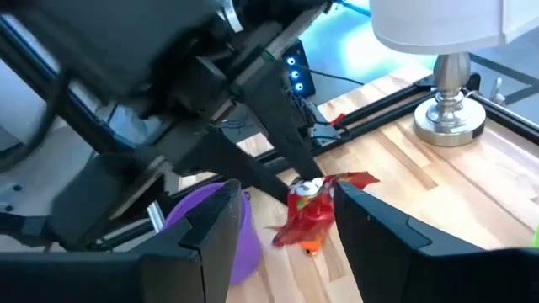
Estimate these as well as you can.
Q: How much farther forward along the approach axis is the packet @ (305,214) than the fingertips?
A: 0.7 in
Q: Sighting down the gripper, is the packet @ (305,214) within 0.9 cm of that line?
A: no
